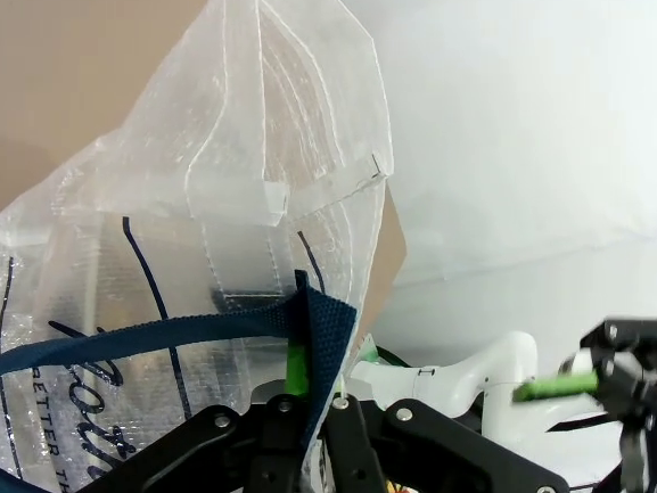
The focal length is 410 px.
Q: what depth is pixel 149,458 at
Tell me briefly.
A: The camera sees pixel 149,458 at a depth of 84 mm.
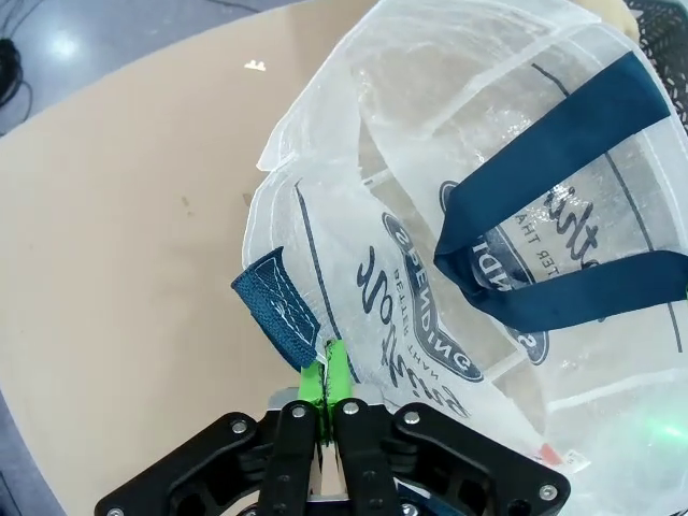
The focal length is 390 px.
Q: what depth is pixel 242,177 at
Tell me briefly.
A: The camera sees pixel 242,177 at a depth of 348 mm.
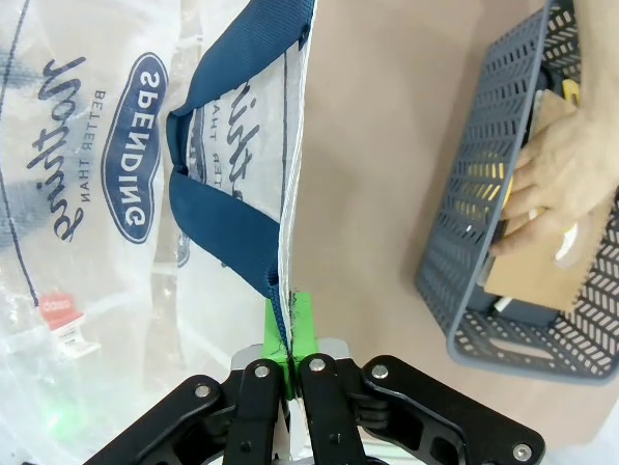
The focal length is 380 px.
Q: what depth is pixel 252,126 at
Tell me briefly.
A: The camera sees pixel 252,126 at a depth of 143 mm.
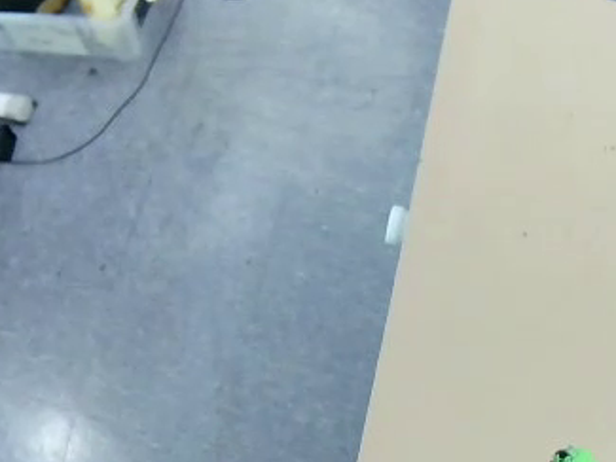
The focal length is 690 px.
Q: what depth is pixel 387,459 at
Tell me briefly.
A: The camera sees pixel 387,459 at a depth of 394 mm.
